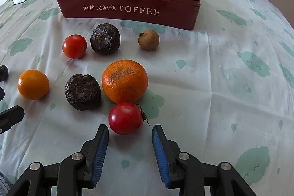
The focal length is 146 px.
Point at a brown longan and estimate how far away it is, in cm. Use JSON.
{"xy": [148, 40], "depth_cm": 15.7}
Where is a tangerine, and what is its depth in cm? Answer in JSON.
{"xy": [125, 80], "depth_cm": 11.9}
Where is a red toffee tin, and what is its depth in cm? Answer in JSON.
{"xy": [128, 8], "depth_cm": 18.6}
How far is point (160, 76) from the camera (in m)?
0.155
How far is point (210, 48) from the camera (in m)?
0.171
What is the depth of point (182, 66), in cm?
15.9
